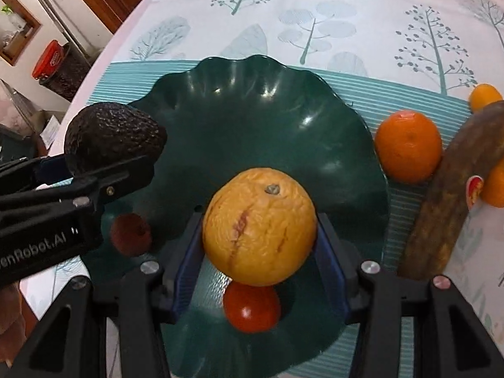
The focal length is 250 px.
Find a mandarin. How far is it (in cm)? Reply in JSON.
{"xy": [409, 147], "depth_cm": 12.6}
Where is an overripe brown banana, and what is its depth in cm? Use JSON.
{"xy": [453, 191], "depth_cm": 10.7}
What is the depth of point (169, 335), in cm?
13.2
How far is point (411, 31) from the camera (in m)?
0.196
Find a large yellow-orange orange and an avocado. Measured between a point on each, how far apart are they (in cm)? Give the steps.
Large yellow-orange orange: pixel (259, 226), depth ≈ 9.7 cm
Avocado: pixel (114, 136), depth ≈ 12.9 cm
Gap across the image ≈ 9.2 cm
Depth gap = 12.9 − 9.7 = 3.2 cm
Total distance = √(gap across the image² + depth gap²) = √(9.2² + 3.2²) = 9.7 cm
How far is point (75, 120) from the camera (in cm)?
12.8
